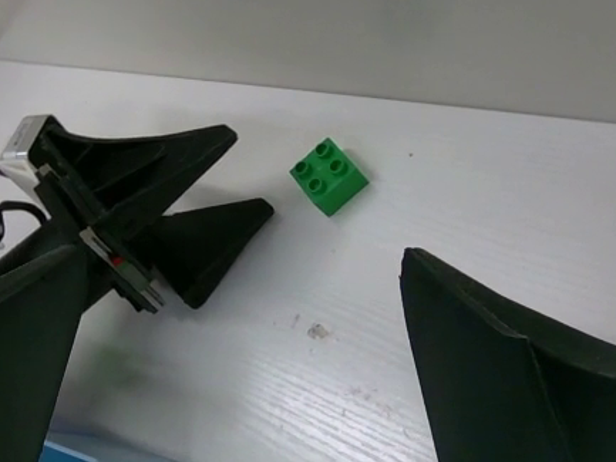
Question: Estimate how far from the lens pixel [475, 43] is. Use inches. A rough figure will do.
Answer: Close to 10 in.

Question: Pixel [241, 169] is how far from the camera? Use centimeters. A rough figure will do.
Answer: That's 38 cm.

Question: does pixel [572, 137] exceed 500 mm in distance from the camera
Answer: no

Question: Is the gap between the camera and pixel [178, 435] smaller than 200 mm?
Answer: no

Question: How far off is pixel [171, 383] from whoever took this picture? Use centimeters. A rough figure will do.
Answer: It's roughly 34 cm from the lens.

